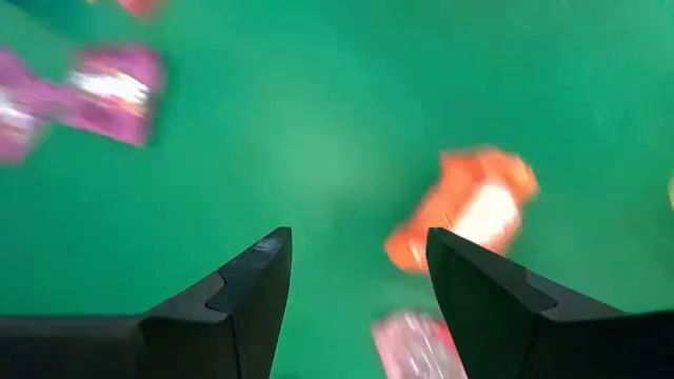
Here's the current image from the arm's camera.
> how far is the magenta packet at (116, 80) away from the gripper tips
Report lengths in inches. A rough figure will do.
9
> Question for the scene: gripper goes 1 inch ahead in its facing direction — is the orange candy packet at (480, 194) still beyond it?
yes
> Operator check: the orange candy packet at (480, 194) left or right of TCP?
right
